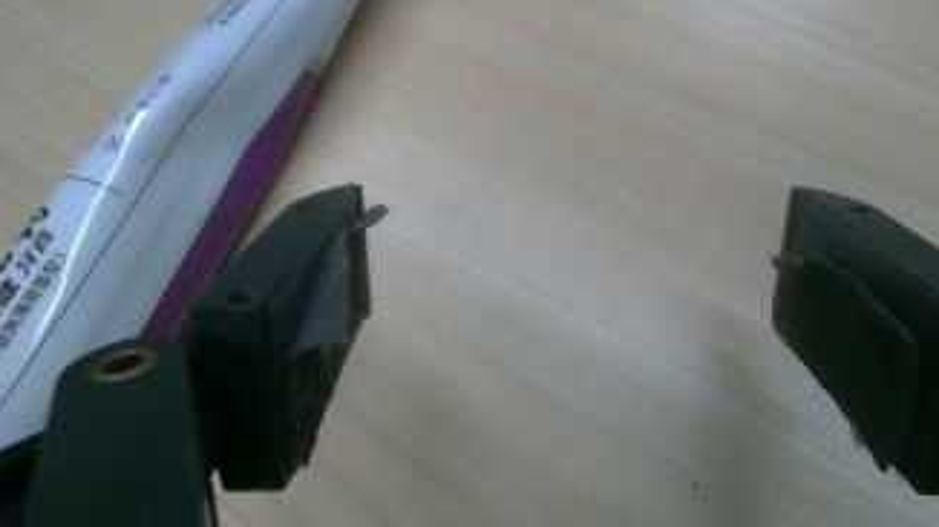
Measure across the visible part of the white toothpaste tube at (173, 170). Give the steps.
Actual span ≈ 3.2 cm
Edges: (111, 125), (243, 222)
Span in pixels = √((243 - 111)² + (222 - 125)²) = 164 px
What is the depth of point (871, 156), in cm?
14.3
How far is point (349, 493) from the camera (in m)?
0.12
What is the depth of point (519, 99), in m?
0.16
